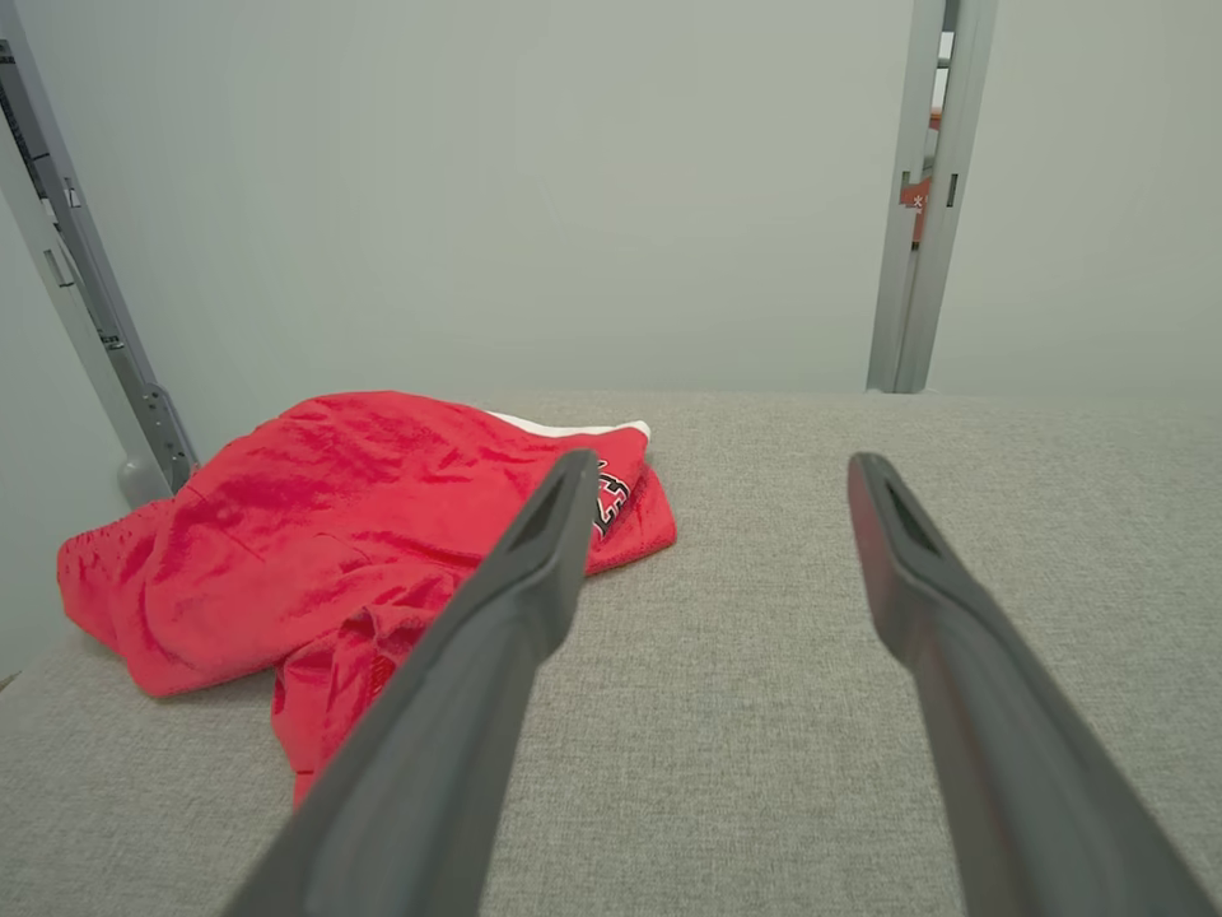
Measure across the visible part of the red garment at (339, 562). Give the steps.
Actual size ≈ 23.4 cm
Edges: (150, 694), (536, 426)
Apparent size = sqrt((536 - 150)^2 + (694 - 426)^2) = 470 px
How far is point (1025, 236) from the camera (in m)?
0.708
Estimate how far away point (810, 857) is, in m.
0.194
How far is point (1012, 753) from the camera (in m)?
0.061
